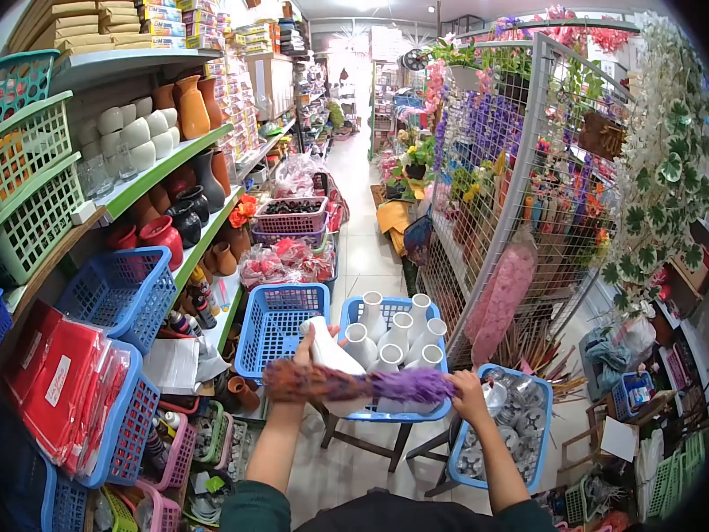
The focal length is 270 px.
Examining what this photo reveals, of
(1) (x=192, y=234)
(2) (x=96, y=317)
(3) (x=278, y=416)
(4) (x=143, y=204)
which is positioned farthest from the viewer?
(1) (x=192, y=234)

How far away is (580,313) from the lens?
173.7 centimetres

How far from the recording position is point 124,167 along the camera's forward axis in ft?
1.720

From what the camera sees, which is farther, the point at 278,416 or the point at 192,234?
the point at 192,234

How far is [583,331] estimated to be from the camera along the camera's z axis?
67.64 inches

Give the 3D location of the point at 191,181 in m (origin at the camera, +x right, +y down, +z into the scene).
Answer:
(-0.710, -0.373, 0.994)

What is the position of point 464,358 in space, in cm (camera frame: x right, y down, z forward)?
(64.1, 53.1, 141.7)

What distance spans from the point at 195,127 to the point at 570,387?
194.6cm

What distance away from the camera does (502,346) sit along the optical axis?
3.805 ft

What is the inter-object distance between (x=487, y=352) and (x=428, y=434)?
68.9cm

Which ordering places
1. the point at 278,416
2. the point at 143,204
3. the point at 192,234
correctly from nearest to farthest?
the point at 278,416, the point at 143,204, the point at 192,234

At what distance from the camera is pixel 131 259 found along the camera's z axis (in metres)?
0.625

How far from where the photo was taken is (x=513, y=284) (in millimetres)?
833

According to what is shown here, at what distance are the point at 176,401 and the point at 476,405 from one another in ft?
2.972

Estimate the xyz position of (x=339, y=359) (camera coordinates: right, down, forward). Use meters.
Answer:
(-0.027, 0.179, 0.498)

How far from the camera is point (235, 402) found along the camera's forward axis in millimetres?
1174

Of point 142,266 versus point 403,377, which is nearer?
point 403,377

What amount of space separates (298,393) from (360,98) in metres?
6.855

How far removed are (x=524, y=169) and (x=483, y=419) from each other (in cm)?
69.8

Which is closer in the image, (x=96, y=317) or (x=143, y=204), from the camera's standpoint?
(x=96, y=317)

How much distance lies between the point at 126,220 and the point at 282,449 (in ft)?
2.683

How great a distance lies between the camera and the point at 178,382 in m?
0.646

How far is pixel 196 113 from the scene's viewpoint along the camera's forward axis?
2.682 ft
